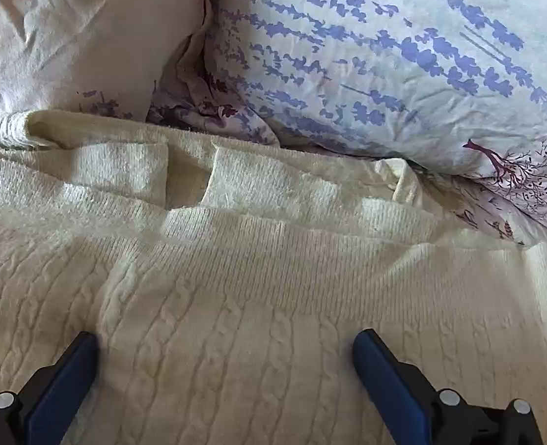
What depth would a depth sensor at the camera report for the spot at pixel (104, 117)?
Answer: 12.1 cm.
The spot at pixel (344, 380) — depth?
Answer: 9.6 cm.
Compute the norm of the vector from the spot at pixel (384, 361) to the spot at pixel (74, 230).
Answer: 13.6 cm.
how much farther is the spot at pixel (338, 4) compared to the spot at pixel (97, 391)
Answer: 2.4 cm.
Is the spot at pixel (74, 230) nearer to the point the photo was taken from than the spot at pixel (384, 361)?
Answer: No.
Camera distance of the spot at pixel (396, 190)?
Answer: 14.5 cm.
